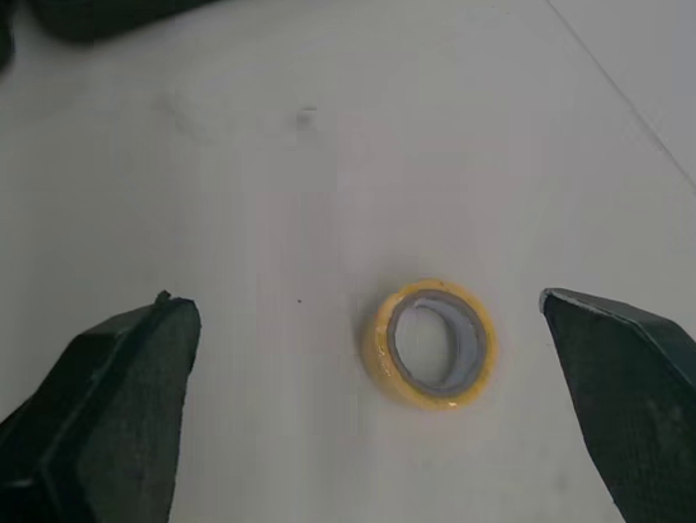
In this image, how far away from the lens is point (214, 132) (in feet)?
0.639

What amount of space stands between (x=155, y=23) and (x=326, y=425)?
0.566ft

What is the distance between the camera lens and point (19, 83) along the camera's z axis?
0.591 feet

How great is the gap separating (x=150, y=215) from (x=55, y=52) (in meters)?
0.076

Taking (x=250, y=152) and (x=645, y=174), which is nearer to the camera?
(x=250, y=152)

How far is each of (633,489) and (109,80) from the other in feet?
0.675

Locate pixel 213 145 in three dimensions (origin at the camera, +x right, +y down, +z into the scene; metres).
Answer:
(-0.053, -0.046, 0.193)

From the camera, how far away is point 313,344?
183 mm

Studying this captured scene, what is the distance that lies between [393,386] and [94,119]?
0.148m

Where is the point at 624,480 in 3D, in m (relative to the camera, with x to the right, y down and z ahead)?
(0.041, 0.033, 0.075)

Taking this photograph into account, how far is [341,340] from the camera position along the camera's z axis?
0.187 metres

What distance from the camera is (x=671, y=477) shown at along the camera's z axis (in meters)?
0.065

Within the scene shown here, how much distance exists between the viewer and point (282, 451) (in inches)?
6.63

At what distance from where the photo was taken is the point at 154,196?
0.597 ft

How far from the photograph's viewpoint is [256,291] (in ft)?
0.600

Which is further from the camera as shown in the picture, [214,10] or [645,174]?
[645,174]

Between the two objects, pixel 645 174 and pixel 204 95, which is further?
pixel 645 174
